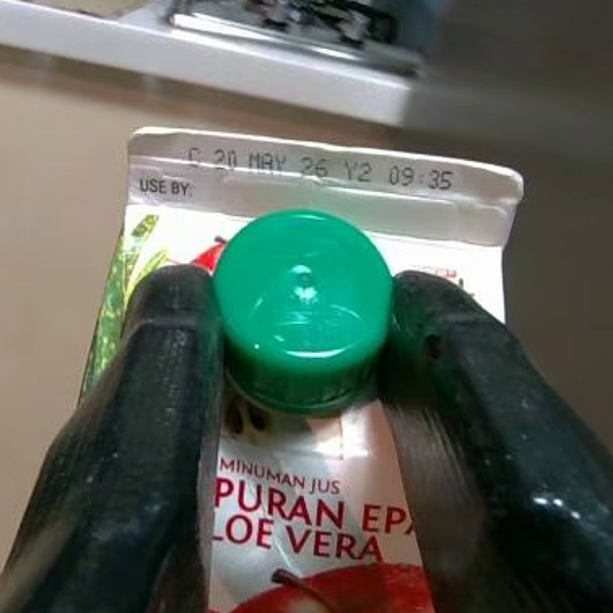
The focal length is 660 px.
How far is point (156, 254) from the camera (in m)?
0.117
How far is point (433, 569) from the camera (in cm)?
7.6
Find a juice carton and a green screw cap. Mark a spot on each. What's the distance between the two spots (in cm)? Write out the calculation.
Juice carton: pixel (319, 543), depth ≈ 10.0 cm
Green screw cap: pixel (303, 288), depth ≈ 9.4 cm
Difference in the image plane ≈ 4.0 cm
Depth difference = 10.0 - 9.4 = 0.6 cm
Total distance = √(difference in the image plane² + depth difference²) = √(4.0² + 0.6²) = 4.0 cm
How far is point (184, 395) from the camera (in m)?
0.066
